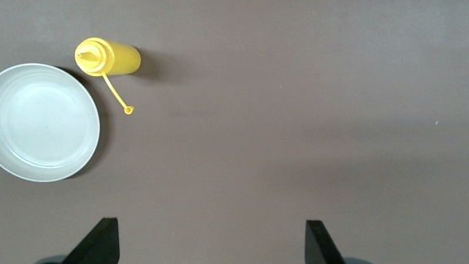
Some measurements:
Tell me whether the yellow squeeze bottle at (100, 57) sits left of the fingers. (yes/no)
yes

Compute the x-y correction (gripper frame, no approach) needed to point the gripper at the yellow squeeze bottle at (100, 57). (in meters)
0.155 meters to the left, 0.098 meters up

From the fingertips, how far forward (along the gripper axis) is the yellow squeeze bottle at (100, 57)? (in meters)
0.246 meters

